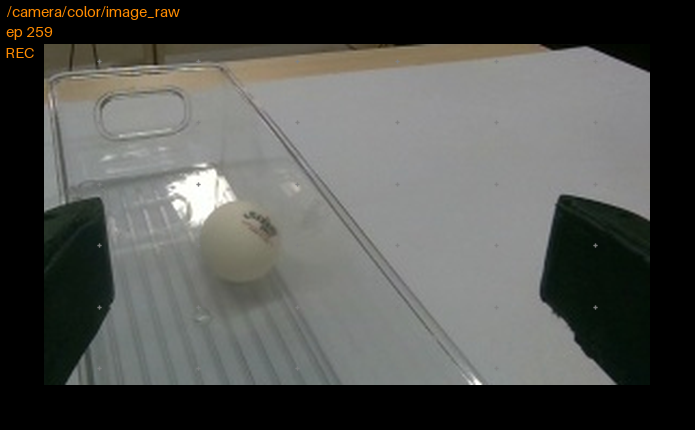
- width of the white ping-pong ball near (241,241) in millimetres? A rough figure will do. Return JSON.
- {"estimate_mm": 37}
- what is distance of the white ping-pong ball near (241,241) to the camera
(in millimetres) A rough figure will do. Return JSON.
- {"estimate_mm": 219}
